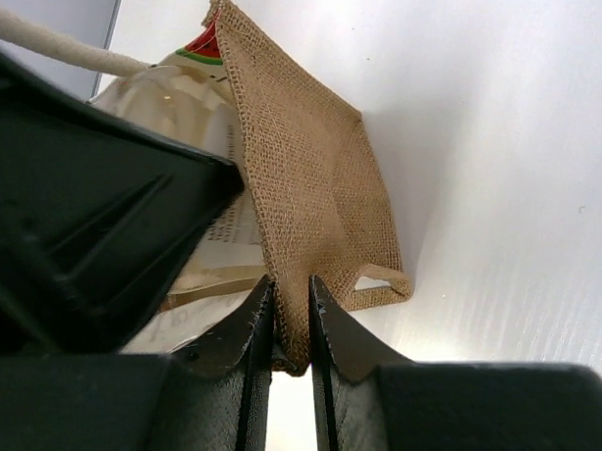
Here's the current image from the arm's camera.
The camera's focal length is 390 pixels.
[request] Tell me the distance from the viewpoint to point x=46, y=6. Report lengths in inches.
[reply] About 19 inches
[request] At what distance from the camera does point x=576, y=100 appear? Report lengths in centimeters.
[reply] About 21 centimeters
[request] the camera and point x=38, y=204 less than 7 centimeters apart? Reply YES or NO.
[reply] NO
